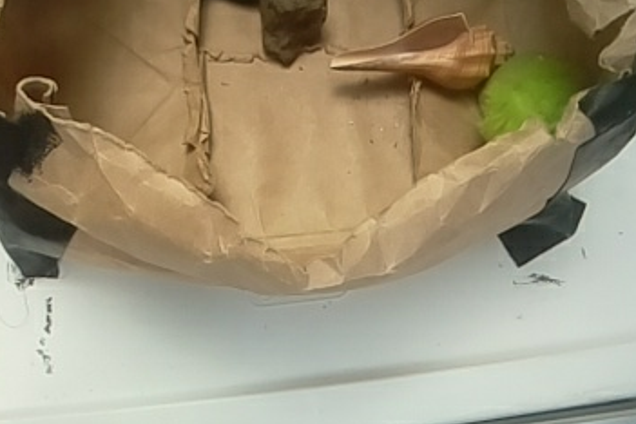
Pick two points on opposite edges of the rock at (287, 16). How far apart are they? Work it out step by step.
True size ≈ 3.0 cm
Edges: (261, 16), (327, 16)
Size in pixels = 327 - 261 = 66 px
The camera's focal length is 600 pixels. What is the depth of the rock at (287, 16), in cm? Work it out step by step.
Distance from the camera = focal length × true size / size in pixels = 600 × 3.0 / 66 = 27.3 cm
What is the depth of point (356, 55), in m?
0.27
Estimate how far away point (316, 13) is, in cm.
27.2
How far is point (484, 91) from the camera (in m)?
0.27
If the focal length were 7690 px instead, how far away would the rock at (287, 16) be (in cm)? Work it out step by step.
Distance from the camera = focal length × true size / size in pixels = 7690 × 3.0 / 66 = 349.5 cm
